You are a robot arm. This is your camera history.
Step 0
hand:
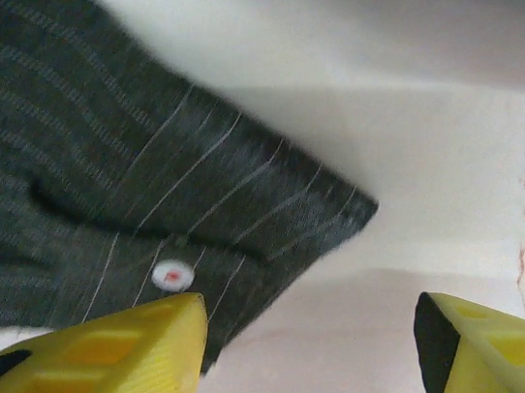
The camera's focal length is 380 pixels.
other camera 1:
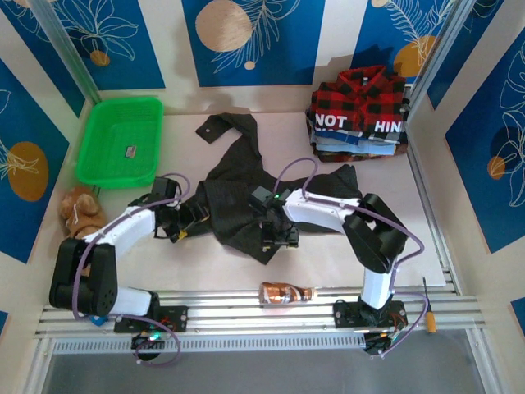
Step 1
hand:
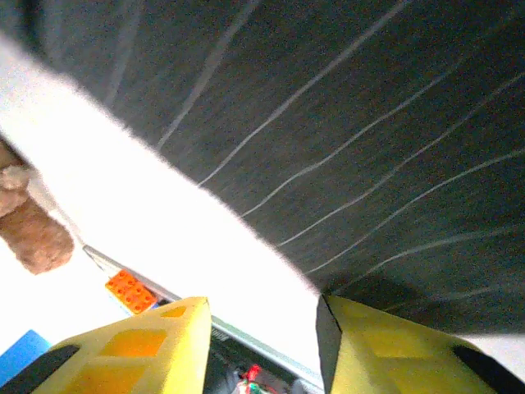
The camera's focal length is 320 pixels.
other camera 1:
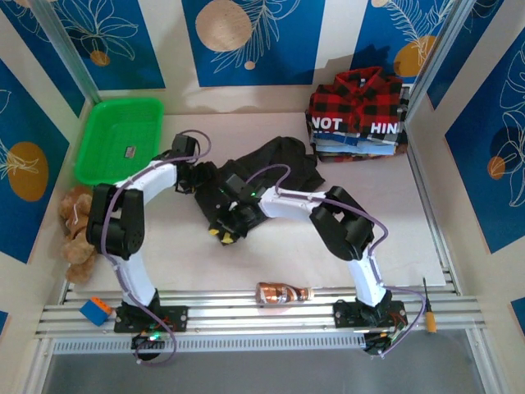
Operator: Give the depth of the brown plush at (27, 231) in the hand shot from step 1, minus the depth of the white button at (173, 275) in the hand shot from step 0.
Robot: 24.2 cm
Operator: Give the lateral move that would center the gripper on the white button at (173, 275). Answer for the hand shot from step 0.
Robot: 4.0 cm left
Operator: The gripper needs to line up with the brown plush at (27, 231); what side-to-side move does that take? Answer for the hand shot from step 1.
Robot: 26.0 cm left
